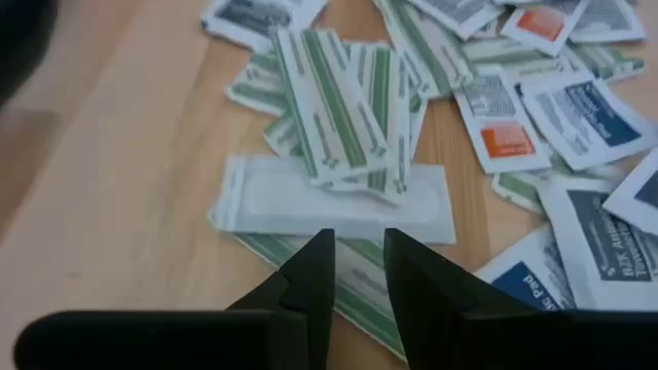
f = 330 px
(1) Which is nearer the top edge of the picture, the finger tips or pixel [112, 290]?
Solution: The finger tips are nearer the top of the picture than pixel [112, 290].
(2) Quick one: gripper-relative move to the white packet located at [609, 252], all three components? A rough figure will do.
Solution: Move the gripper 9cm right, 1cm down and 1cm forward.
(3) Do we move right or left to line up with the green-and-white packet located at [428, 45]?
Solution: Right, no doubt.
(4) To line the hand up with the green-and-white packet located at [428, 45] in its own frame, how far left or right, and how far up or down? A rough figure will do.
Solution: The in-plane displacement from the gripper axis to the green-and-white packet located at [428, 45] amounts to 4cm right and 7cm up.
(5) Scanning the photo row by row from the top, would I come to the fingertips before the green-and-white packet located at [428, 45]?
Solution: No.
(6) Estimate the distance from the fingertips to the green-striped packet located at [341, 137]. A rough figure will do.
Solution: The fingertips are 5cm from the green-striped packet located at [341, 137].
